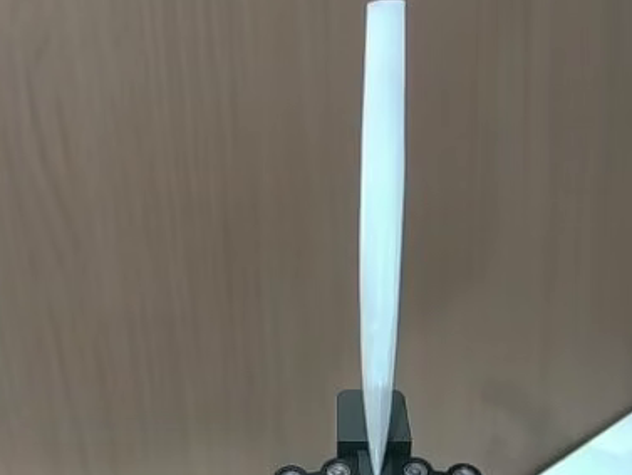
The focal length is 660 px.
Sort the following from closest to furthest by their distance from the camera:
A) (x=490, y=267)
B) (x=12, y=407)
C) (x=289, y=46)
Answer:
(x=12, y=407), (x=289, y=46), (x=490, y=267)

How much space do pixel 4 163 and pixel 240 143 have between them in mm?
116

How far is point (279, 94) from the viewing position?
1.193 ft

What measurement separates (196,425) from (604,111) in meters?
0.43

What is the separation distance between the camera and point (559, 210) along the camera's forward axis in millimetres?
546

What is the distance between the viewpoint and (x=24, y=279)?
0.982 feet

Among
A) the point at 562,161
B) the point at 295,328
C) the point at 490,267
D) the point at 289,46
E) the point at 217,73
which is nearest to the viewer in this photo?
the point at 217,73

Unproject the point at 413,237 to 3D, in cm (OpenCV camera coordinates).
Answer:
(6.6, 0.0, 44.5)

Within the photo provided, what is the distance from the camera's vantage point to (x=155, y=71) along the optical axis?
1.050 feet

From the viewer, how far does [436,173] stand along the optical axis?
448mm

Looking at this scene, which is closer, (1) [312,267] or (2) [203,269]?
(2) [203,269]

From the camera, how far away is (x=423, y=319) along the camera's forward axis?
0.47m

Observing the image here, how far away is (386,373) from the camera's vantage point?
0.15 m

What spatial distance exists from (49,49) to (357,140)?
7.12 inches

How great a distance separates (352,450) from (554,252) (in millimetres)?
438

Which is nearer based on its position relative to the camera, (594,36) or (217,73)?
(217,73)

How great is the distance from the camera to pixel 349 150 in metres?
0.40

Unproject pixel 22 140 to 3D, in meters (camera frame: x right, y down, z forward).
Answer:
(-0.126, -0.042, 0.290)

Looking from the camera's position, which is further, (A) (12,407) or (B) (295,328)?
(B) (295,328)

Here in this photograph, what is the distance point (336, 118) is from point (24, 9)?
0.17 m

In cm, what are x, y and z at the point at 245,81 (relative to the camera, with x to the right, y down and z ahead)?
(-3.6, -8.1, 35.0)

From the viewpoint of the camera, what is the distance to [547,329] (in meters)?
0.57

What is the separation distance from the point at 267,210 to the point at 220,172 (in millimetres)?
37
